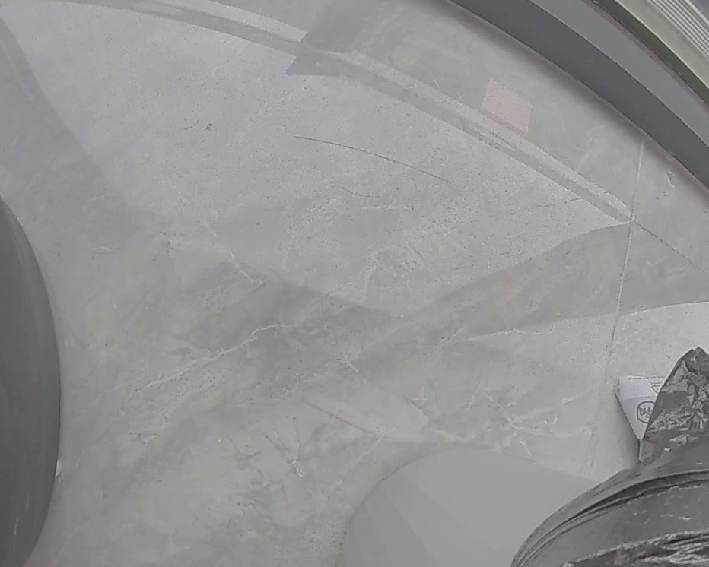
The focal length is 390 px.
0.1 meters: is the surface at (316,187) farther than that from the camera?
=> Yep.
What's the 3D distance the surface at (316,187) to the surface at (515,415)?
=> About 0.229 meters.
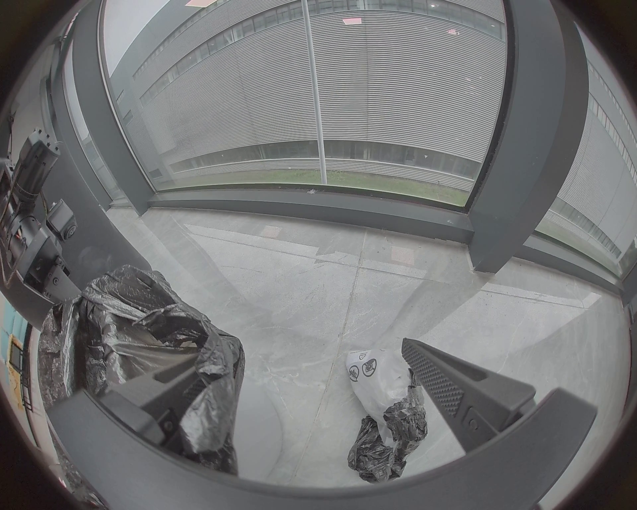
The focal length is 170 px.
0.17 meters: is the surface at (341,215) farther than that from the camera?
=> Yep.
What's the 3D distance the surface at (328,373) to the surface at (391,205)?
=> About 0.373 meters.
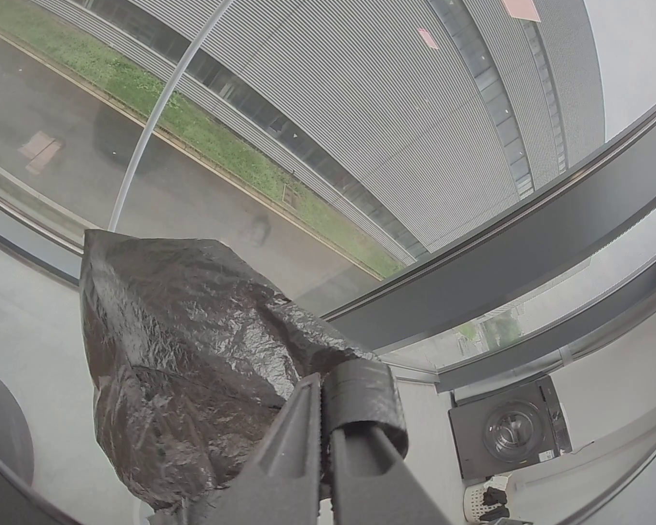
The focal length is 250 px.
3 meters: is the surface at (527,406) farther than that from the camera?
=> Nope.
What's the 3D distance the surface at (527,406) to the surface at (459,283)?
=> About 1.693 meters.
